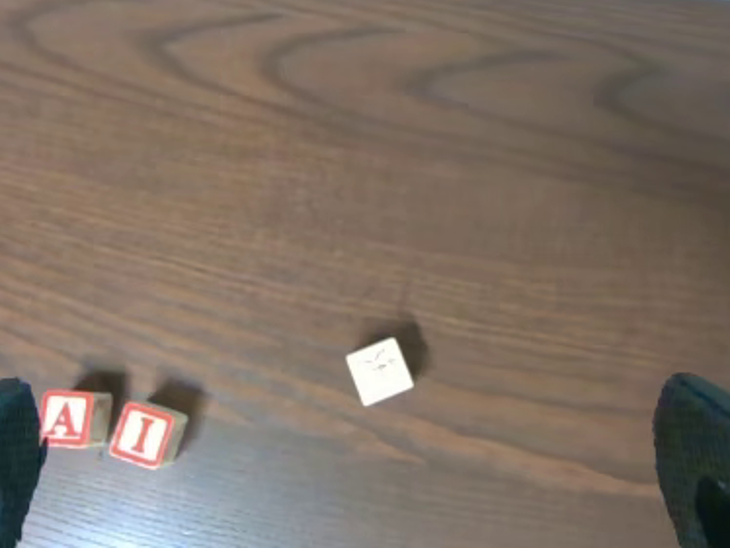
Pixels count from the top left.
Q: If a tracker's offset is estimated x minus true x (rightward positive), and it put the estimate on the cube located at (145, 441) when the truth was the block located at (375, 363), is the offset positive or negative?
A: negative
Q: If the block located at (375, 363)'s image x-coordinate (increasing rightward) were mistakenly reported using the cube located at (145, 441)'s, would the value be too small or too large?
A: too small
